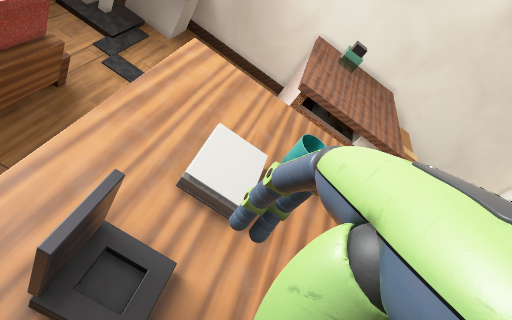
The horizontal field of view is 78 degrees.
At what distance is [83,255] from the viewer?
45.1cm

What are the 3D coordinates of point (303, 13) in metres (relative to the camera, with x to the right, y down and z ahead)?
(0.359, -1.106, 2.401)

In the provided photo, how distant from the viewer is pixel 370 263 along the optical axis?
0.241ft

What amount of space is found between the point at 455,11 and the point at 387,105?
2.441ft

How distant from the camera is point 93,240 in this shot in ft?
1.542

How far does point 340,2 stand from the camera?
2296 millimetres

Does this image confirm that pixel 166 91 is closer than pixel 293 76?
Yes

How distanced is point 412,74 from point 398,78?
101 millimetres

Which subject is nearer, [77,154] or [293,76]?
[77,154]

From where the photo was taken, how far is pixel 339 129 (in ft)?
7.070

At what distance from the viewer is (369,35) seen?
7.790 feet

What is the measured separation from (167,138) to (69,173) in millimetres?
219

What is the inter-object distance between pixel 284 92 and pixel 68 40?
4.890ft

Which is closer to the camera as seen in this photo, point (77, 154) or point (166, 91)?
point (77, 154)

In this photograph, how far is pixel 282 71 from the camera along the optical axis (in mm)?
2710

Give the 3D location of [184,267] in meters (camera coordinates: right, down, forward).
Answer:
(-0.123, 0.186, 0.549)

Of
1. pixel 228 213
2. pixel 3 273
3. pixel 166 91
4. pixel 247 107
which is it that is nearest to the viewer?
pixel 3 273

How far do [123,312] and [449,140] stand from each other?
9.586ft

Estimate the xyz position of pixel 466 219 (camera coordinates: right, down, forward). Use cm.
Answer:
(4.1, 1.2, 6.2)

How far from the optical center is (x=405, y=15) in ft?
7.351

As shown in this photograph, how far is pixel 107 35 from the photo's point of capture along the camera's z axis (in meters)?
2.040

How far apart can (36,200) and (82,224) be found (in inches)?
7.66

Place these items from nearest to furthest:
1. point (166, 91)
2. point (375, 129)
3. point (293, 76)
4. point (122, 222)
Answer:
point (122, 222), point (166, 91), point (375, 129), point (293, 76)
